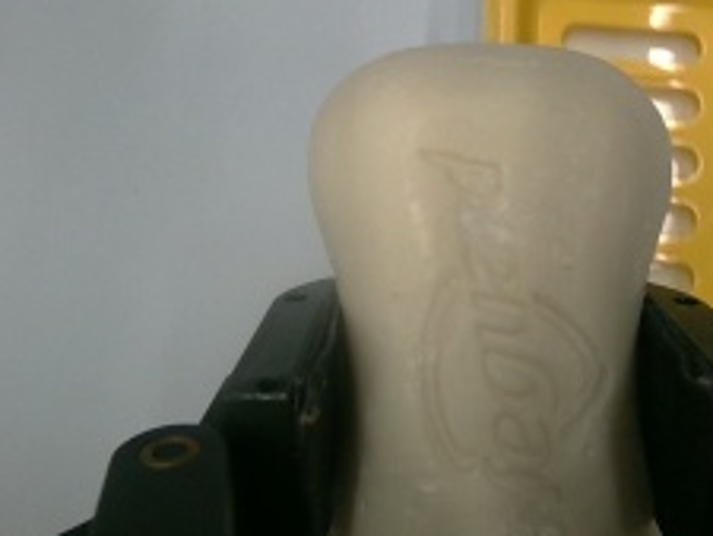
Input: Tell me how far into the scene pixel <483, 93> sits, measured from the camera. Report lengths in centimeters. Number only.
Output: 8.0
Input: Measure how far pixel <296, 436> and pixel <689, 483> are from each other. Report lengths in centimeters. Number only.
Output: 4.2
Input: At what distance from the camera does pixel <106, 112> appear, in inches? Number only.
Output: 8.5
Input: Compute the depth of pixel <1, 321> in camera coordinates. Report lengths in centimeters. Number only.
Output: 21.2
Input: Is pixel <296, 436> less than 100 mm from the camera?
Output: yes
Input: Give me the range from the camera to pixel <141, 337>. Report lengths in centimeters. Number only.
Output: 21.1
